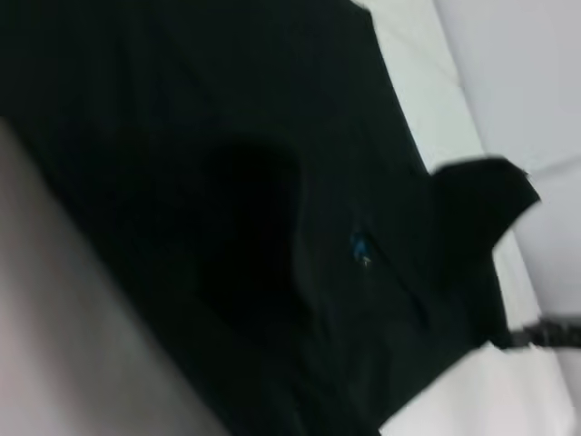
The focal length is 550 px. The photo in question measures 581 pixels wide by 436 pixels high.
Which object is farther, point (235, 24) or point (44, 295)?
point (235, 24)

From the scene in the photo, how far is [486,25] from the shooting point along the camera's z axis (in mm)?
949

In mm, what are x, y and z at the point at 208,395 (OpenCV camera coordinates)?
(-32, 74, 236)

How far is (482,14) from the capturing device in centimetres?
95.3

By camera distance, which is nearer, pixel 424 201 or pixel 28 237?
pixel 28 237

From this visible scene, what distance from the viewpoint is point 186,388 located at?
0.754 ft

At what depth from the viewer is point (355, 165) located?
457 mm

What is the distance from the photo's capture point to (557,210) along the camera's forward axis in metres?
0.871

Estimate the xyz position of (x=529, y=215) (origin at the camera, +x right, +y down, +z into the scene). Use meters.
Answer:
(0.394, -0.009, 0.896)

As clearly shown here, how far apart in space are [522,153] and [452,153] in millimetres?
211

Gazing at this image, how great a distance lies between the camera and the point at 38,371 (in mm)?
181

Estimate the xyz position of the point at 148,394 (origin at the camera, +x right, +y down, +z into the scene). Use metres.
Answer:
(-0.052, 0.066, 0.212)

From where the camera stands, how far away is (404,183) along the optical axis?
1.729 ft

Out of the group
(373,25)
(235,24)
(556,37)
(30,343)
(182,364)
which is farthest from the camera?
(556,37)

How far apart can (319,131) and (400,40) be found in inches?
14.80

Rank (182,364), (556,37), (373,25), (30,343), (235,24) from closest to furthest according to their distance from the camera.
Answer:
1. (30,343)
2. (182,364)
3. (235,24)
4. (373,25)
5. (556,37)

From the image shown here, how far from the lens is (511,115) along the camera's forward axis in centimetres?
91.5

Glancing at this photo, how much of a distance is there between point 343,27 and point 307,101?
0.516 feet

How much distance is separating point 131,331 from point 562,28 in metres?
0.899

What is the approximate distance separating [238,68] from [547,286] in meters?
0.713

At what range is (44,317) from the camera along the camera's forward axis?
0.621 ft

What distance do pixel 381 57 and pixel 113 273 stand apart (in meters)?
0.481

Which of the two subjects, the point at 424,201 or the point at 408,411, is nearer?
the point at 408,411
